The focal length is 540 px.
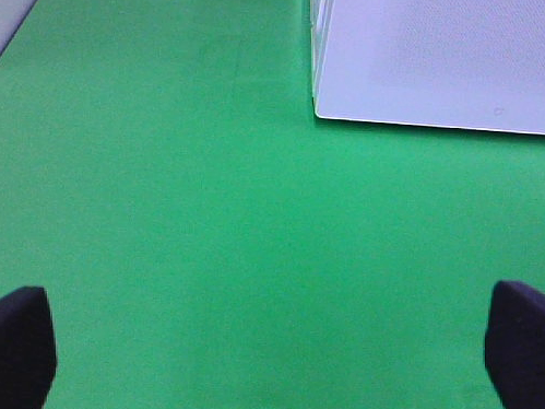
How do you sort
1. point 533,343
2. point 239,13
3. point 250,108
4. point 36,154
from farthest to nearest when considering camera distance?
point 239,13
point 250,108
point 36,154
point 533,343

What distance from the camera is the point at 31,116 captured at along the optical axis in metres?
0.538

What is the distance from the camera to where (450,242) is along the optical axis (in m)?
0.460

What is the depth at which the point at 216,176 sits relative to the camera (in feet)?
1.627

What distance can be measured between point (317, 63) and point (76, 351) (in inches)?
12.94

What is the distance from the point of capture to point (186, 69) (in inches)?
23.47

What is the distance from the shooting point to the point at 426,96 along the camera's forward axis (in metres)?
0.505

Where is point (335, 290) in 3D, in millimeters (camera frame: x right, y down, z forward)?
(50, 67, 426)

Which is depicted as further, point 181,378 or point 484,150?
point 484,150

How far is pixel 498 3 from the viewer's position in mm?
431

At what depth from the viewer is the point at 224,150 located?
20.42 inches

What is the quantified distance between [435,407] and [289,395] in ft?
0.322

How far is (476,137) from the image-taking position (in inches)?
21.37

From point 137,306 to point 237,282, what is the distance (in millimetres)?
78

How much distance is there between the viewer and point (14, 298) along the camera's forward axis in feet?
0.361

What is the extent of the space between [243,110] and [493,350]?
0.458 meters

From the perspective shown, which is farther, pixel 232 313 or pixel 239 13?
pixel 239 13

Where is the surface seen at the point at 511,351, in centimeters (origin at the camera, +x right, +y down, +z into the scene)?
(4.9, 3.0, 11.3)

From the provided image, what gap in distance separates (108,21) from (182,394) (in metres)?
0.467

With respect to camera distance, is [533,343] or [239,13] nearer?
[533,343]

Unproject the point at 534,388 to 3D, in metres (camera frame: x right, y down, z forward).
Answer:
(0.050, 0.035, 0.105)

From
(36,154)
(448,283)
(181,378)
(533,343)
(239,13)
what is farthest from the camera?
(239,13)

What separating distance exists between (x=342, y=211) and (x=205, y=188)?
0.408 ft
